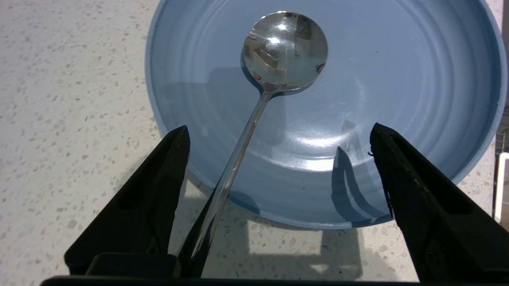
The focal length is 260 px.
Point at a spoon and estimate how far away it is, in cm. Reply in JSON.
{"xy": [285, 42], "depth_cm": 14.9}
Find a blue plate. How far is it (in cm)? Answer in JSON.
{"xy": [412, 76], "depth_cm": 15.7}
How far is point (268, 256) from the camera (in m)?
0.141
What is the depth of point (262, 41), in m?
0.149
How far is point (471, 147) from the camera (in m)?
0.130
